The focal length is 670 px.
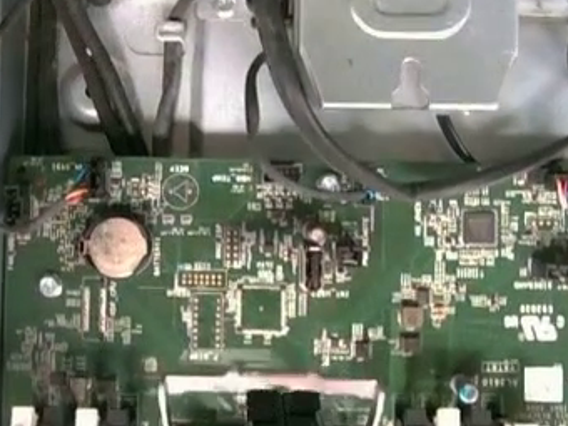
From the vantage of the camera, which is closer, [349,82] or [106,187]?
[349,82]

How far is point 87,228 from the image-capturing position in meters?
0.22

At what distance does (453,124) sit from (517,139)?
2.4cm

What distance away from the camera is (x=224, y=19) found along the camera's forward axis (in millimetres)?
237

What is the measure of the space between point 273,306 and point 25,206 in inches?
3.60

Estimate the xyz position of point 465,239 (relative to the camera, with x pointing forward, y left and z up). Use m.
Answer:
(0.232, -0.061, -0.009)

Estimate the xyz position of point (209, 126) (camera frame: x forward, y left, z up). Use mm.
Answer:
(239, 27, 32)

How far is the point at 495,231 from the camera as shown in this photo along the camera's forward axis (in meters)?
0.23

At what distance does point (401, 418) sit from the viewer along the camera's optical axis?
23.3cm

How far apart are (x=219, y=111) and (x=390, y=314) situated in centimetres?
9.3

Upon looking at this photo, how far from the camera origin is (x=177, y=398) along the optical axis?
0.23 metres

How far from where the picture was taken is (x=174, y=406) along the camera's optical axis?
0.748 feet

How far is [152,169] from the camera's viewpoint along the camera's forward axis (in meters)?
0.23

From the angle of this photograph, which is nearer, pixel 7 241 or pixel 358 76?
pixel 358 76

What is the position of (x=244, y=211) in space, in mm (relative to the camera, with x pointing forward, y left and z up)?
(228, 14, 1)

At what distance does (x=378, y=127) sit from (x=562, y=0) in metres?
0.08

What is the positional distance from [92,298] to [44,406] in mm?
40

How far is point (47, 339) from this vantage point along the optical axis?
0.743 feet

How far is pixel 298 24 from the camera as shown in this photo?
148mm

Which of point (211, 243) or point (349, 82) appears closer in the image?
point (349, 82)

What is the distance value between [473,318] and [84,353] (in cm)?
13.3
